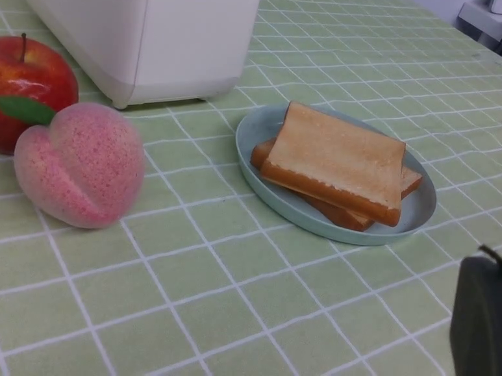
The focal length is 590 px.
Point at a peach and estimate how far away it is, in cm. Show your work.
Location: (78, 156)
Opposite edges: (29, 197), (140, 137)
Apparent size = sqrt((140 - 29)^2 + (197 - 137)^2) = 126 px
Actual size ≈ 7.6 cm
Distance from the camera = focal length * actual size / apparent size = 590 * 7.6 / 126 = 35.6 cm
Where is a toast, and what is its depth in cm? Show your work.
Location: (333, 160)
Opposite edges: (276, 139), (399, 185)
Apparent size = sqrt((399 - 276)^2 + (185 - 139)^2) = 131 px
Actual size ≈ 10.9 cm
Distance from the camera = focal length * actual size / apparent size = 590 * 10.9 / 131 = 49.1 cm
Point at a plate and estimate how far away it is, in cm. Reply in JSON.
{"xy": [258, 128], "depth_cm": 54.5}
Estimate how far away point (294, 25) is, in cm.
83.3
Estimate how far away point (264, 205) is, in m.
0.466
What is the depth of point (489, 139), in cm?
71.2
